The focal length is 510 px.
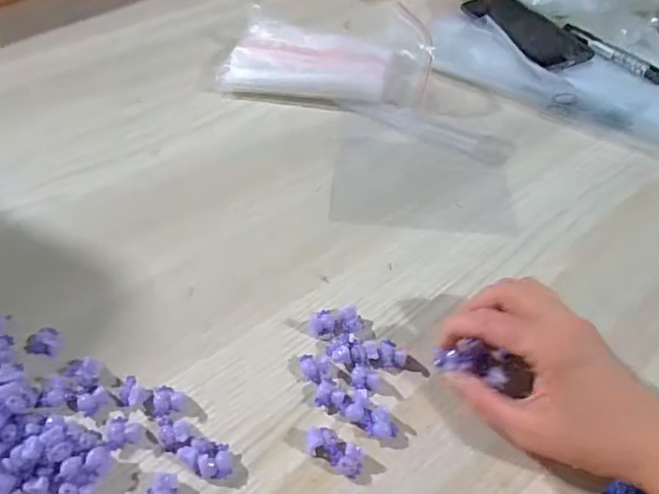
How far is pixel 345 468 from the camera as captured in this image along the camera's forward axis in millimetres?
296

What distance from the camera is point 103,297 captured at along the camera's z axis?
362 mm

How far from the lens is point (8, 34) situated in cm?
61.2

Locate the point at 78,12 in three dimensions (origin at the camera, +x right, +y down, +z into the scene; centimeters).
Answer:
(-32.3, -30.1, 64.5)

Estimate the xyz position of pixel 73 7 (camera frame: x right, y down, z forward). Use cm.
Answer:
(-32.7, -30.5, 64.0)

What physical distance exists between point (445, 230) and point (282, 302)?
0.149m

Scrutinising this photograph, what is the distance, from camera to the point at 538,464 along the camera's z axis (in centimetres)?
30.7

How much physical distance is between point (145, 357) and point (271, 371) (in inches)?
3.38

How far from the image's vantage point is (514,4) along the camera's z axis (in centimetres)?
63.2

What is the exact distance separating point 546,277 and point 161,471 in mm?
302

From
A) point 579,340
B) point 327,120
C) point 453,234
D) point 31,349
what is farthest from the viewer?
point 327,120

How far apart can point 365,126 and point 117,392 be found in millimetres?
323

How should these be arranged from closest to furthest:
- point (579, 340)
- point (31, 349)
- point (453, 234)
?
point (579, 340), point (31, 349), point (453, 234)

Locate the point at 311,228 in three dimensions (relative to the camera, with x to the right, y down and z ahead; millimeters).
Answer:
(-15, -15, 413)

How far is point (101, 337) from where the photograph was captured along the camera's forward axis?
0.347 meters

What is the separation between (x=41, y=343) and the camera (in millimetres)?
343

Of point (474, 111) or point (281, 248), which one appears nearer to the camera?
point (281, 248)

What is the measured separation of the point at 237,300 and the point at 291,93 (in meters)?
0.260

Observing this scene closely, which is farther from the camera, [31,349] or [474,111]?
[474,111]

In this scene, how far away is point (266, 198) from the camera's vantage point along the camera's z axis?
42.2 cm

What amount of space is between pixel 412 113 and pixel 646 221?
22.8cm

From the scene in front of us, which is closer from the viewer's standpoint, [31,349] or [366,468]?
[366,468]

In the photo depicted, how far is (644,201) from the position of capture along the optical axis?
1.445 feet
